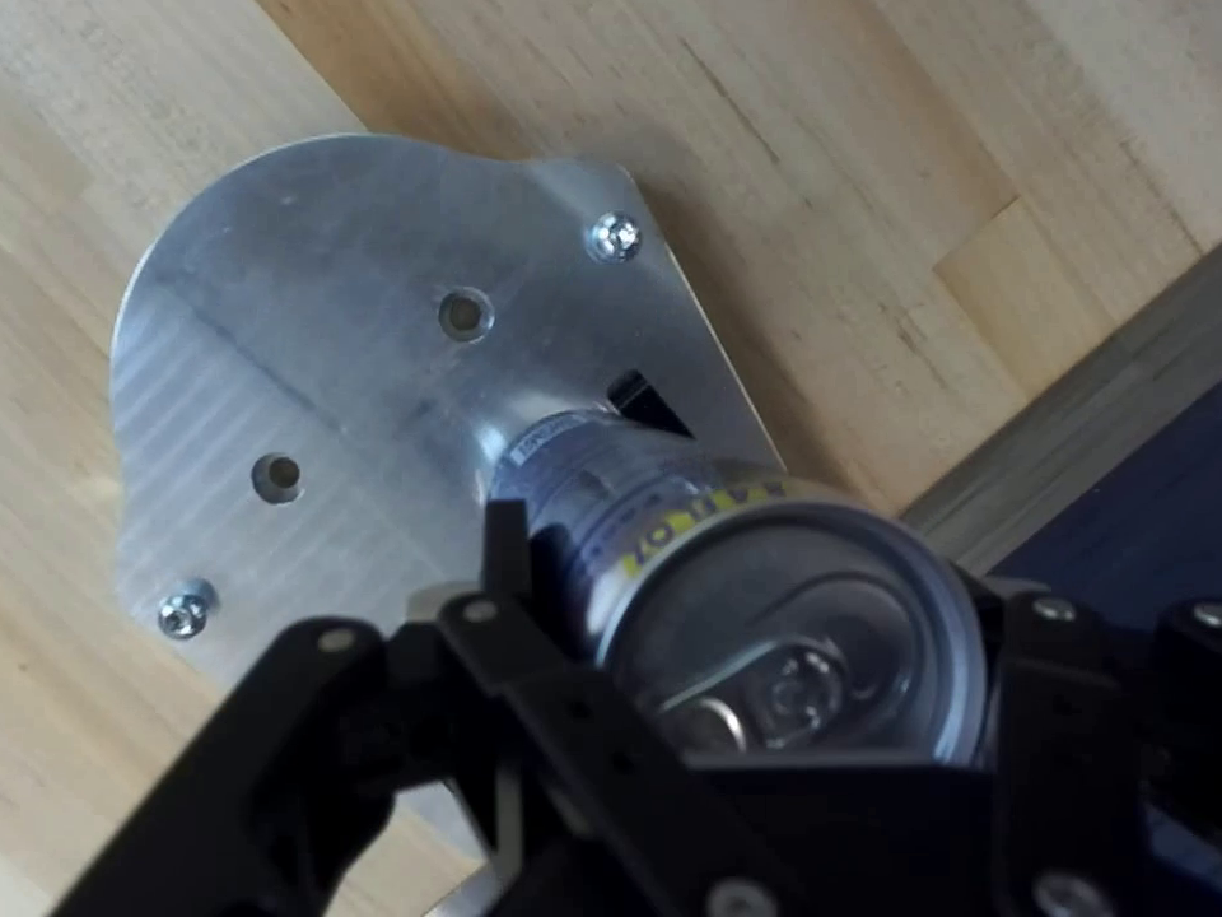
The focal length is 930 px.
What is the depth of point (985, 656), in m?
0.106
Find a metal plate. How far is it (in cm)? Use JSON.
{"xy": [289, 358], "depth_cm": 25.8}
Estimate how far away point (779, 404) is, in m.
0.291
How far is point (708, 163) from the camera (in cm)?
28.1
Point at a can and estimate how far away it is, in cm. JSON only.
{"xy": [770, 613], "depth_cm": 13.4}
